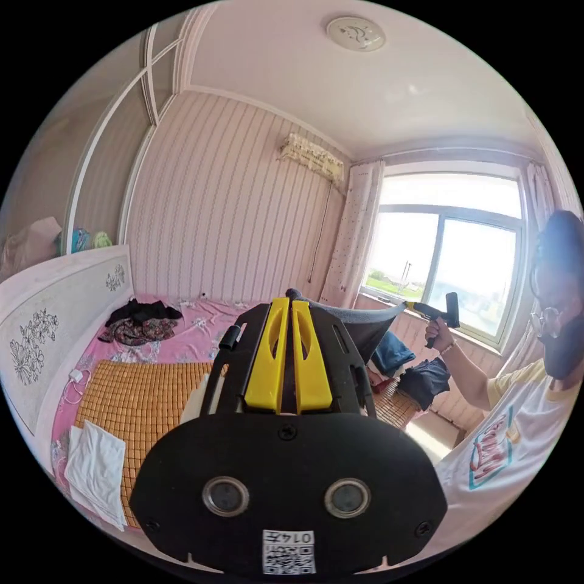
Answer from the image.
Of the two, the spot at <410, 272> and the spot at <210, 234>, the one nearest the camera is the spot at <210, 234>.
Seen from the camera, the spot at <208, 297> lies at a depth of 226 centimetres.
Comparing how far the spot at <255, 260> and the spot at <185, 229> are from the camera, the farther is the spot at <255, 260>.
The estimated depth of the spot at <260, 297> from the camera is 265 centimetres.
